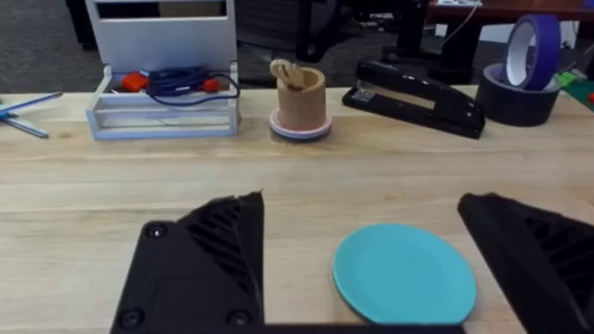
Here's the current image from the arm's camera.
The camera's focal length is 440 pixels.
(1) What's the z-distance of the surface at (321, 280) from the camera (cm)? Return JSON.
Solution: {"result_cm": 37.2}
(2) How far is it from the surface at (482, 325) over to the surface at (92, 82) (cm)? Return JSON.
Solution: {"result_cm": 282.4}
(3) Tell me whether the surface at (272, 176) is closer to the camera than the surface at (346, 129). Return JSON.
Solution: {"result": true}
(4) Give the depth of the surface at (418, 259) relative to the camera. (in cm) Return JSON.
Solution: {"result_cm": 38.8}
(5) Is the surface at (92, 82) set back farther from the camera than the surface at (482, 325)? Return JSON.
Solution: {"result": true}
(6) Give me the depth of the surface at (327, 313). (in cm) Return JSON.
Solution: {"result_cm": 34.5}
